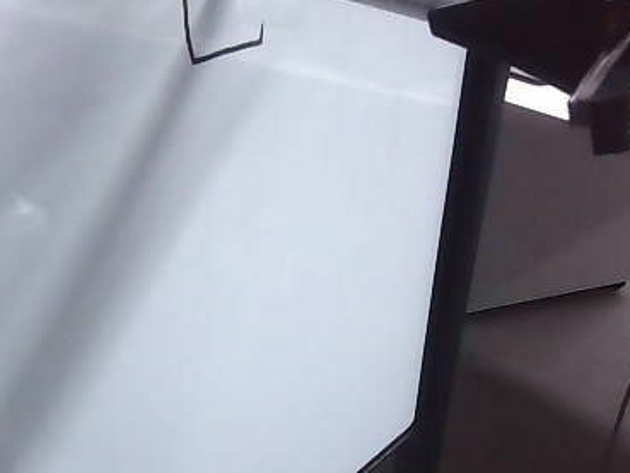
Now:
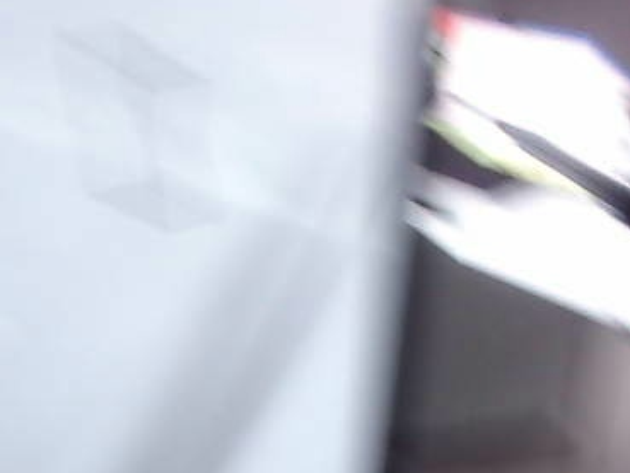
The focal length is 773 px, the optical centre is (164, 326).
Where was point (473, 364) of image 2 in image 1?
[517, 215]
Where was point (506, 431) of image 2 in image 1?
[550, 282]
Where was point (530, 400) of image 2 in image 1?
[575, 248]
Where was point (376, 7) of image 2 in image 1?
out of view
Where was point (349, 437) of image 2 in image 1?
[407, 287]
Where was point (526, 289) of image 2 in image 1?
hidden
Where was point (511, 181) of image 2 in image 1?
hidden
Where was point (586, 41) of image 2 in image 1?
out of view
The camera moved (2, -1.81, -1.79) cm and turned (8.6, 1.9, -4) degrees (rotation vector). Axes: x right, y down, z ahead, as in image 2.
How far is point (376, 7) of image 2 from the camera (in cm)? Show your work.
In image 1: out of view, so can't triangulate
Depth by eye ≈ 48.7 cm
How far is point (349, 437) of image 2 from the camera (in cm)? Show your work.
In image 1: (407, 287)
Lens distortion: small
Without the rotation = (407, 287) rotated by (-8.6, -1.9, 4) degrees = (378, 419)
Disparity in x = 378 − 349 = 29 px
Pixels from centre = 378 − 164 = 214 px
Depth = (focal length × move right − pixels from centre × move ahead) ÷ disparity = (773 × 2 − 214 × (-1.79)) ÷ 29 = (1546 − (-383.06)) ÷ 29 = 1929.06 ÷ 29 = 66.5 cm
